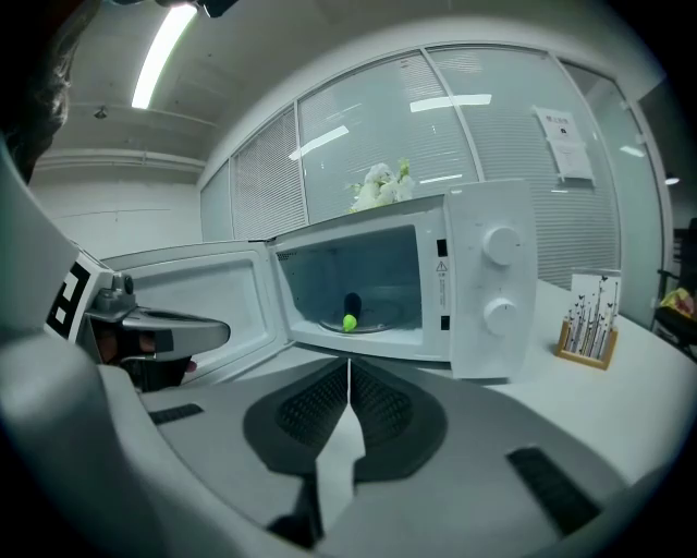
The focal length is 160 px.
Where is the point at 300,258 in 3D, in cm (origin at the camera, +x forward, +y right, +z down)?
(41.1, -12.5, -4.7)

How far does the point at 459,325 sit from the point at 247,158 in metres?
2.107

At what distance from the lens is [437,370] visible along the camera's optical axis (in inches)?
8.61

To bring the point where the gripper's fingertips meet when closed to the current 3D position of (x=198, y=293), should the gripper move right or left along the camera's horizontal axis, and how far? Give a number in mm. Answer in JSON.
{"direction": "left", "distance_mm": 245}

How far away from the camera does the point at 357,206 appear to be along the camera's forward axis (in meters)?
0.317

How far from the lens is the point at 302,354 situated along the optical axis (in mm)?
330

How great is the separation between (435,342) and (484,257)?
138mm

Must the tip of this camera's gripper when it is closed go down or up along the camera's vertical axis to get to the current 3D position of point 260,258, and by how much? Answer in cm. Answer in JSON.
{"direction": "up", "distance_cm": 9.0}

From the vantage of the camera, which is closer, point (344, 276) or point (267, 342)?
point (267, 342)

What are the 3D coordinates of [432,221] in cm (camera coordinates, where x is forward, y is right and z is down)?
(19.2, 10.8, -7.1)

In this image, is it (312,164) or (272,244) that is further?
(312,164)

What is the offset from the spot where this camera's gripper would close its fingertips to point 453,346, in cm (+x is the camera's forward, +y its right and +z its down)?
(8.5, 14.9, 4.0)

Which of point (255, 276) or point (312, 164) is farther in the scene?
point (312, 164)

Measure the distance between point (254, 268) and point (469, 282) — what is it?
35.2cm

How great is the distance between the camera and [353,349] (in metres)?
0.286

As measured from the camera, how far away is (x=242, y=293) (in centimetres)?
28.7

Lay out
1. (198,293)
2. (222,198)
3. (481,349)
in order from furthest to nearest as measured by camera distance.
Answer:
(222,198) > (198,293) > (481,349)

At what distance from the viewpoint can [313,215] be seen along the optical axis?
1.087m

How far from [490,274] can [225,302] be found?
0.398m

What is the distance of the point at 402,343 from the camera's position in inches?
9.56

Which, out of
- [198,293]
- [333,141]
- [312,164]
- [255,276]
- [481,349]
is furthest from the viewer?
[312,164]

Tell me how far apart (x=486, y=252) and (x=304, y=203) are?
3.870 ft

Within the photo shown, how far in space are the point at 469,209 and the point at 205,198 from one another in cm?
313.3

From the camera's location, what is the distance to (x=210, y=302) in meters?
0.236

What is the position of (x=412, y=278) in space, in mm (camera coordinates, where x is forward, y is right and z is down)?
(480, 192, 4)

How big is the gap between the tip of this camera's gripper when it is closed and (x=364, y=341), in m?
0.180

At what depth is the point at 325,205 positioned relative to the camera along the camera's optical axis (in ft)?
3.383
